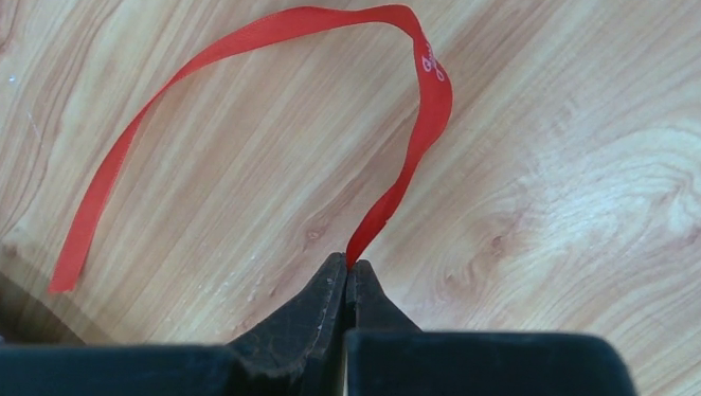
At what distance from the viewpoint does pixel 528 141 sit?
0.510 ft

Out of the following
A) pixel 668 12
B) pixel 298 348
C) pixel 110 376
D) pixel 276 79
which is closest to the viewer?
pixel 110 376

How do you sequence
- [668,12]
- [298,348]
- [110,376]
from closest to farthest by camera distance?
[110,376], [298,348], [668,12]

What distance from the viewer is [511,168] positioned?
15.8cm

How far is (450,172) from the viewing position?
164mm

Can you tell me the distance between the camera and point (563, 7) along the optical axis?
0.146m

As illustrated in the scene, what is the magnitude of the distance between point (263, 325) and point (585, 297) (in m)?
0.124

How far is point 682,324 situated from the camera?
0.152 m

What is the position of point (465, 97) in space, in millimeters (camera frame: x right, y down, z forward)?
(40, -35, 159)

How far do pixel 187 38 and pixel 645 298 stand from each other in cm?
19.6

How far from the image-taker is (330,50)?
169 mm

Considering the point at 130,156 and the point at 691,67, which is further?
the point at 130,156

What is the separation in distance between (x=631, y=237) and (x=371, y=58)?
0.111 m

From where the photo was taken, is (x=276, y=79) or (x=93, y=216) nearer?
(x=276, y=79)

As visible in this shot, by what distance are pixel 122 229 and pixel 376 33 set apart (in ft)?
0.461

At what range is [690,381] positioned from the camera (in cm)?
15.4

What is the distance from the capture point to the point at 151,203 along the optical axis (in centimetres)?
20.1

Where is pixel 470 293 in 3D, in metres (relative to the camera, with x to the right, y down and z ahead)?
(0.046, 0.036, 0.170)

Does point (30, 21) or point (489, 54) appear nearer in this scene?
point (489, 54)

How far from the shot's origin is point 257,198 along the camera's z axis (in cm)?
18.7

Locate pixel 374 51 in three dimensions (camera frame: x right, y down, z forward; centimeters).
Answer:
(0.9, -5.3, 16.4)

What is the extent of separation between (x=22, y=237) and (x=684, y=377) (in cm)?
29.0

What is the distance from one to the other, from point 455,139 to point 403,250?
0.046 metres
